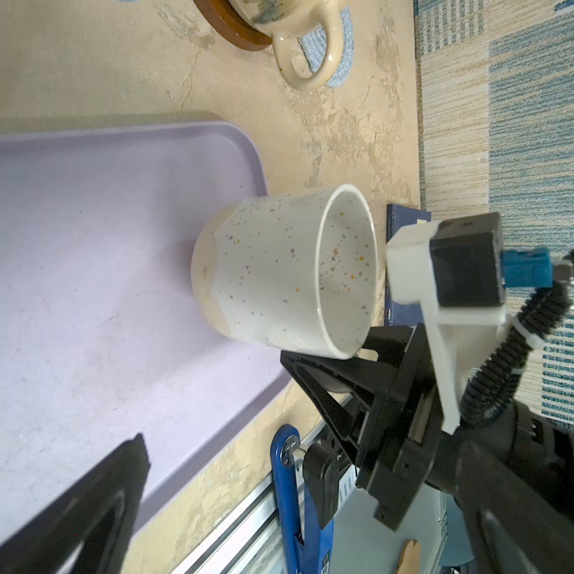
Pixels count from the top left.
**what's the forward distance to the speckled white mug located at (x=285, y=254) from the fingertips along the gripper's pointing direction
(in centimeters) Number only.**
8.2

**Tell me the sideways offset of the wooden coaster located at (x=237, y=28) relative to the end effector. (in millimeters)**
left: 45

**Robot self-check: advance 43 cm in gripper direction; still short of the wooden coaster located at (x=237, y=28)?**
no

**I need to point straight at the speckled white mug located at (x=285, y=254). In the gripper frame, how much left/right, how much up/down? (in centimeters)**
left: 0.6; up: 2.7

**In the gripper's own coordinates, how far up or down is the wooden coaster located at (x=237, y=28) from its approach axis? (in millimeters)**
up: 137

